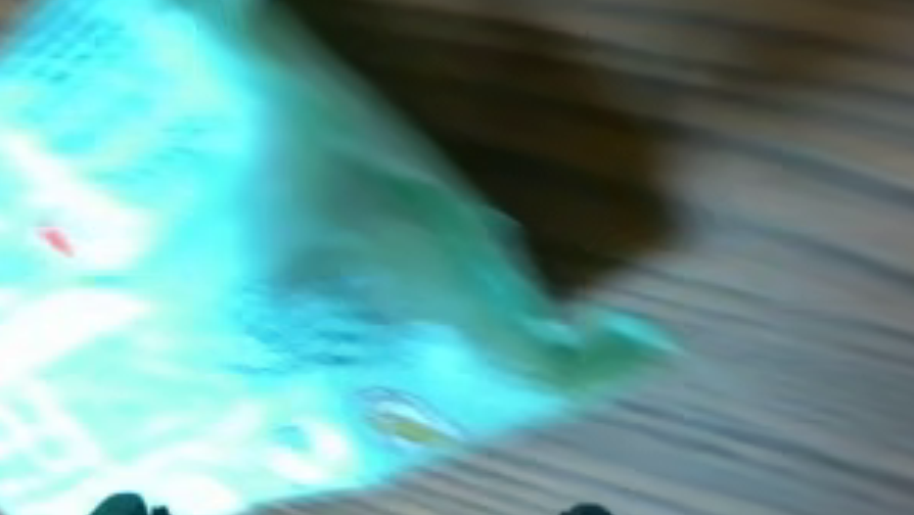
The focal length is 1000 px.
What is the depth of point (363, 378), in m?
0.112
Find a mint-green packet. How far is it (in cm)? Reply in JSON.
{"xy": [176, 283], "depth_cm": 11.3}
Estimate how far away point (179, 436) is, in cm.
13.0
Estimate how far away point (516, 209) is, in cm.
12.4
